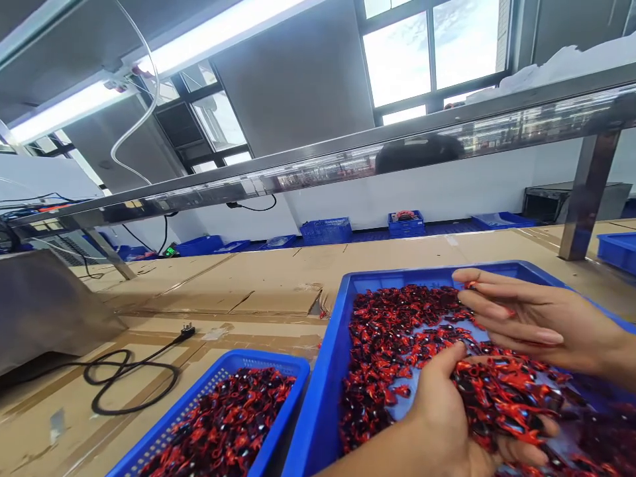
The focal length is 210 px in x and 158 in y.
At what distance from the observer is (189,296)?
92.1 centimetres

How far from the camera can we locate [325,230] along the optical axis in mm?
2910

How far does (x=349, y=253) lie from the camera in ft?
3.204

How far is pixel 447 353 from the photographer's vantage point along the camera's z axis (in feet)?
0.679

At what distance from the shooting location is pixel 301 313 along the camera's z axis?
60.5cm

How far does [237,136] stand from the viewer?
331.6 centimetres

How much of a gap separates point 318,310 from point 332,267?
0.956 feet

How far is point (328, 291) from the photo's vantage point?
687 mm

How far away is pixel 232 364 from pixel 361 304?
1.030 feet

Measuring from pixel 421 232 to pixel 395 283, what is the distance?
237.8 cm

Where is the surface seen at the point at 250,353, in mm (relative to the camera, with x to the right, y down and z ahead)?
(-136, 309, 426)

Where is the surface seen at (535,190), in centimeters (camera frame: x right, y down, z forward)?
(331.5, -95.6, 288.7)

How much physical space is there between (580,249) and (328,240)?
95.85 inches

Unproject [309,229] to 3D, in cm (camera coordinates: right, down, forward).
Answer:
(-10.7, -17.0, 292.6)

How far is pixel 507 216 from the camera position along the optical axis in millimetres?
3175

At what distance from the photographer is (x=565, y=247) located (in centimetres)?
56.7

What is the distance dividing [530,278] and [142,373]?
95.4 centimetres

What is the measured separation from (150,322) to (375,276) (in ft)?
2.742
